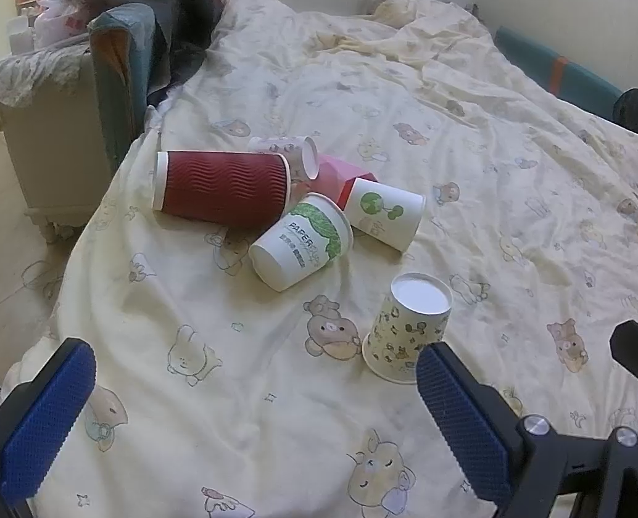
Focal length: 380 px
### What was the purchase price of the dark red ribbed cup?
The photo cannot tell

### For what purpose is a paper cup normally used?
Holding beverages for drinking

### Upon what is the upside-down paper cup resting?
On the bear-patterned bedding

### what's the real distance the red ribbed cup at 222,189 to the point at 80,110
In mm, please. Digits only.
587

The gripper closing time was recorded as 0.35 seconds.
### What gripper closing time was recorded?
The recorded gripper closing time was 0.35 seconds.

### Next, the distance between the patterned paper cup at 408,331 and the spot at pixel 351,132. In mm, please. Digits only.
439

